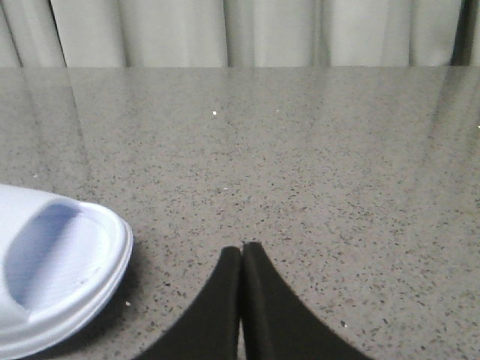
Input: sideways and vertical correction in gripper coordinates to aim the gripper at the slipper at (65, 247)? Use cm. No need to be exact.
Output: left by 10 and down by 4
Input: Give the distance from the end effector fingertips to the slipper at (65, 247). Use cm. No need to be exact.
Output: 13
